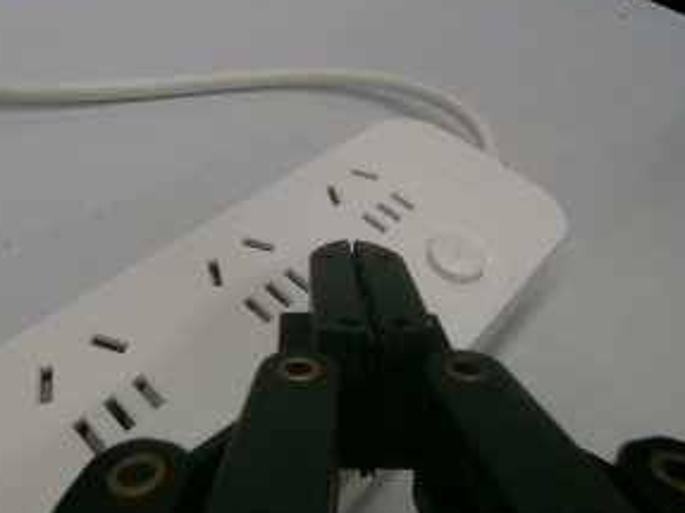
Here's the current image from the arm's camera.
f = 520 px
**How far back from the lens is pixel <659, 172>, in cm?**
Around 23.4 centimetres.

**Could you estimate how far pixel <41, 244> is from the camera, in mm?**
Around 152 millimetres.

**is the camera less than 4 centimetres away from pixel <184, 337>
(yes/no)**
No.

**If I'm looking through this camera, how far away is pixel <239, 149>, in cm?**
Around 19.7 centimetres.

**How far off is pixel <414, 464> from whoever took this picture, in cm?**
Around 8.0 centimetres.

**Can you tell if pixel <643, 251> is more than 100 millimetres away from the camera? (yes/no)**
Yes.

